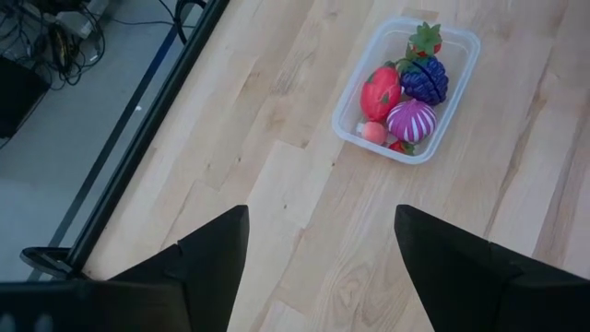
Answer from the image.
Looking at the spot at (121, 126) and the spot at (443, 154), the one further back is the spot at (121, 126).
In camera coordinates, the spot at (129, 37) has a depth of 190 cm.
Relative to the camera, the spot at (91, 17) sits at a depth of 186 cm.
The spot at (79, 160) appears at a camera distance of 177 cm.
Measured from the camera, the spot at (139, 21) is 190 cm away.
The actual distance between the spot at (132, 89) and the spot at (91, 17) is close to 57 cm.
